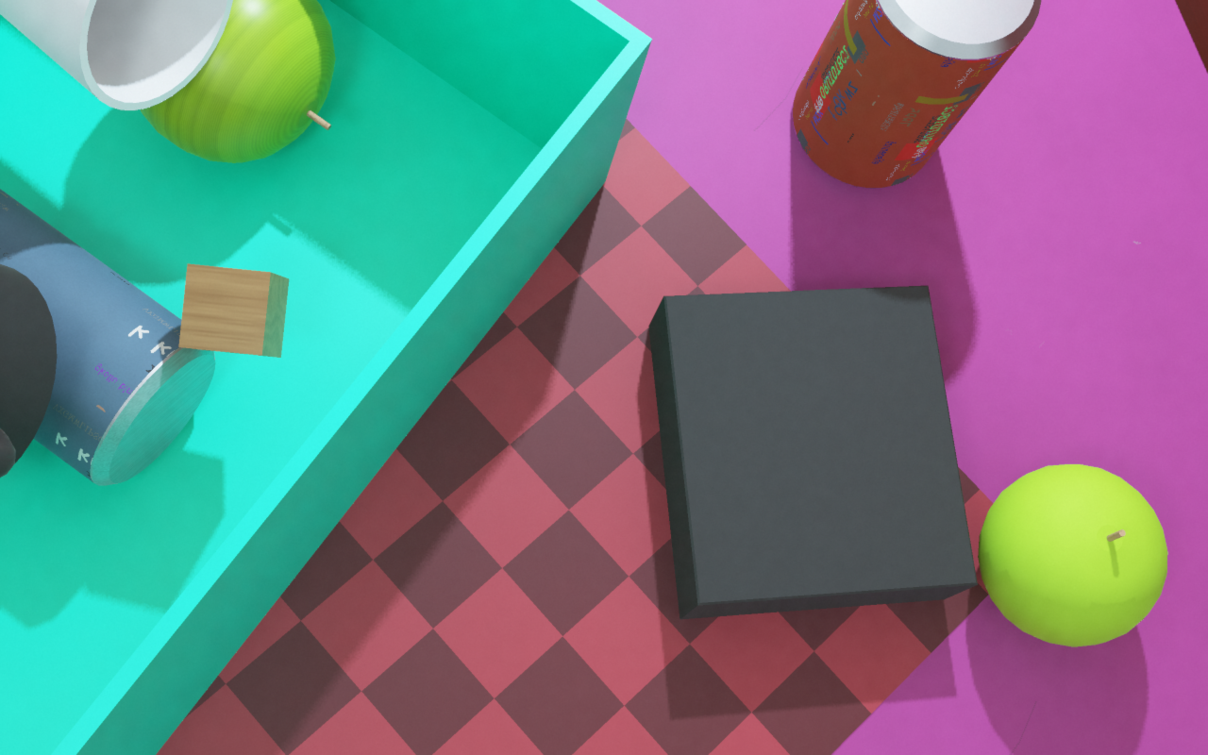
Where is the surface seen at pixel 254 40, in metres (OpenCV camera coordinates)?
(-0.129, -0.124, 0.550)

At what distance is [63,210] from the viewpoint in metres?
0.601

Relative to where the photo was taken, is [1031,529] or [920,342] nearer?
[1031,529]

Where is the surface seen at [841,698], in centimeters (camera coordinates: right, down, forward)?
(9.4, 12.7, 58.8)

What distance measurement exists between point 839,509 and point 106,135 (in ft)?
1.093

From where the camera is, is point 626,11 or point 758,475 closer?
point 758,475

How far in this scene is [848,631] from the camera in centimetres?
59.7

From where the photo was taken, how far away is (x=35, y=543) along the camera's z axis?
1.839ft

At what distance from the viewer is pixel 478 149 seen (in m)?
0.634

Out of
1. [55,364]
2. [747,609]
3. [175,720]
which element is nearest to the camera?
[55,364]

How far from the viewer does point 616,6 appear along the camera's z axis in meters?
0.668

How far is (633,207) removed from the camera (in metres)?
0.639

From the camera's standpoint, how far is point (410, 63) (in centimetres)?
64.1

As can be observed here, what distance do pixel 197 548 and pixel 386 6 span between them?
233mm

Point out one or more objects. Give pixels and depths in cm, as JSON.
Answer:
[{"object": "box", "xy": [807, 451], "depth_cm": 57.7}, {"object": "cube", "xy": [234, 310], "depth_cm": 51.3}]

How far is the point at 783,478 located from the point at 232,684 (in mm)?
222

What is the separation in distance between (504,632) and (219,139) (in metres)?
0.218

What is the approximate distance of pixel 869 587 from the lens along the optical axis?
56.4 centimetres
